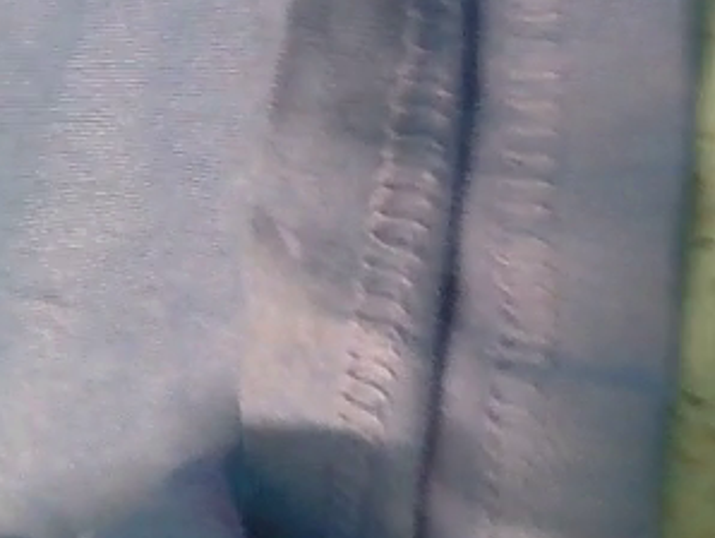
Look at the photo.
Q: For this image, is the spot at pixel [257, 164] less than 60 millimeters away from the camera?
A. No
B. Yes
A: A. No
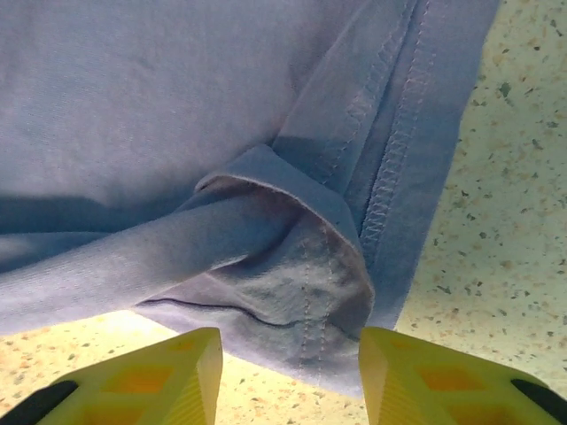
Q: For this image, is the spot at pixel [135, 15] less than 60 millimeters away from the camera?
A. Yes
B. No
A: B. No
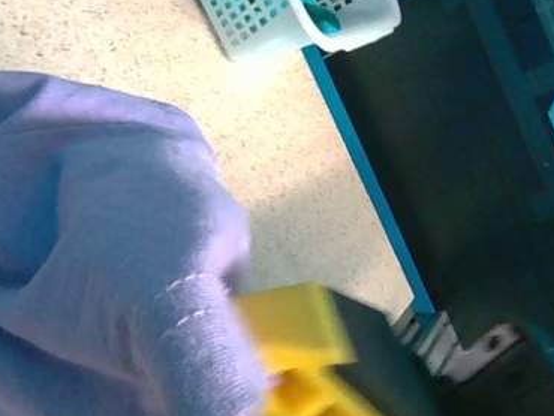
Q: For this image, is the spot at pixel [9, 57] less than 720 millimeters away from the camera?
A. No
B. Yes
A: B. Yes
